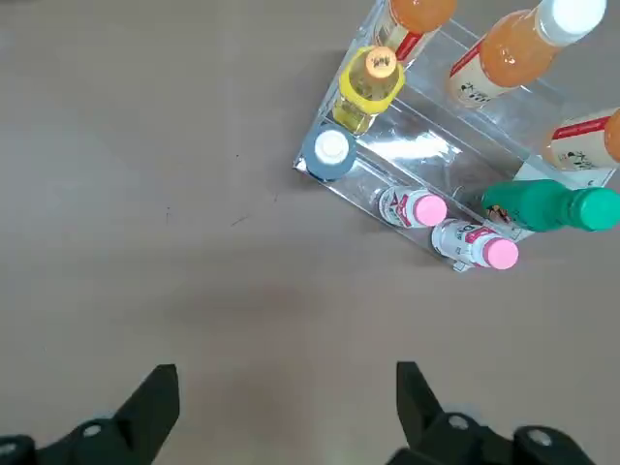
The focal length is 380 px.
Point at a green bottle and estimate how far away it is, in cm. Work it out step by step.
Position in the image: (546, 205)
Edges: (549, 179), (549, 231)
Size in pixels = 231 - 179 = 52 px
True size ≈ 6.2 cm
Distance = focal length · true size / size in pixels = 380 · 6.2 / 52 = 45.3 cm
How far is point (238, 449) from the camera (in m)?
0.72
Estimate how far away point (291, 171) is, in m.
0.65
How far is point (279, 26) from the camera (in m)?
0.62
